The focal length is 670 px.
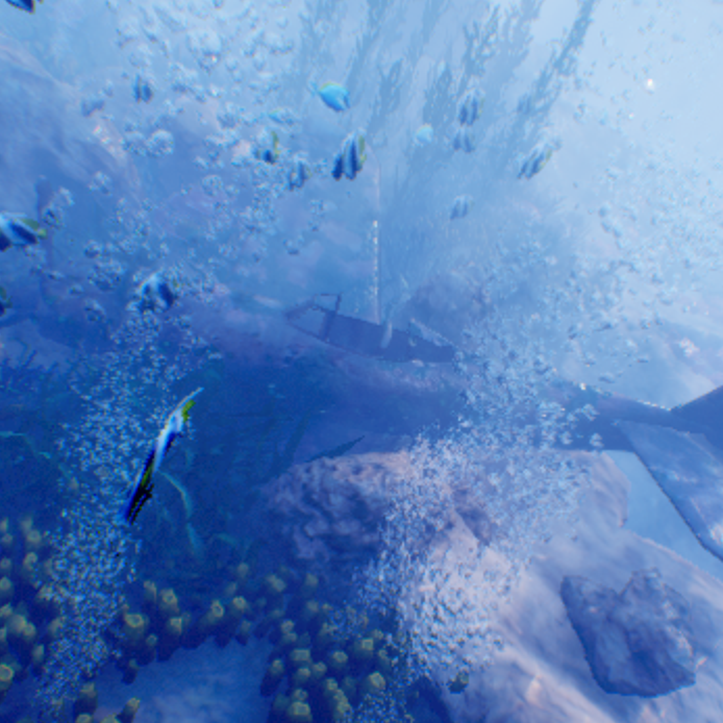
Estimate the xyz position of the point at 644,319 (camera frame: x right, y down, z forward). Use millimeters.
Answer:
(9529, -1328, 21456)

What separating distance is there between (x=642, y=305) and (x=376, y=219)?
14295mm

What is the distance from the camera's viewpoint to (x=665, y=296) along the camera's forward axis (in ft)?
85.2

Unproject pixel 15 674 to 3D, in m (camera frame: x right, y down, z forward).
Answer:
(-2.69, 2.50, 5.43)

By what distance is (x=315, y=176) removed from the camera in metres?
13.4

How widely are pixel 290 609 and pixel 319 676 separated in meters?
1.07

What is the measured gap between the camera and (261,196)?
1434cm

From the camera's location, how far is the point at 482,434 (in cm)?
954

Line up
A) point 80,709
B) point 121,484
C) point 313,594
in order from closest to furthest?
point 80,709 < point 121,484 < point 313,594

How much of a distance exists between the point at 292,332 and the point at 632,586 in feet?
17.5

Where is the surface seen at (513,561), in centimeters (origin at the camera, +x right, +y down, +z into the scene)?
(192, 252, 797)

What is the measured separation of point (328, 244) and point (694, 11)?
55465 millimetres

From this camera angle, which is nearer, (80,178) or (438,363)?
(438,363)

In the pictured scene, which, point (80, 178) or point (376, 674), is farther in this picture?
point (80, 178)

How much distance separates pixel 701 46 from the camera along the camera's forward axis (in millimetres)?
73333

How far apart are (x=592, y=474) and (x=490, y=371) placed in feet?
8.46

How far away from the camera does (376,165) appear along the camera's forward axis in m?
14.1

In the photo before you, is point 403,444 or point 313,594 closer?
point 313,594

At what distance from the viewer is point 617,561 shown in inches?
340

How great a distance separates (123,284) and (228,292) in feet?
4.31

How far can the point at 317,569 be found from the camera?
7.03 meters

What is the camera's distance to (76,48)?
793 inches

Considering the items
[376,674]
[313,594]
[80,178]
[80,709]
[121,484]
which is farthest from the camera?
[80,178]
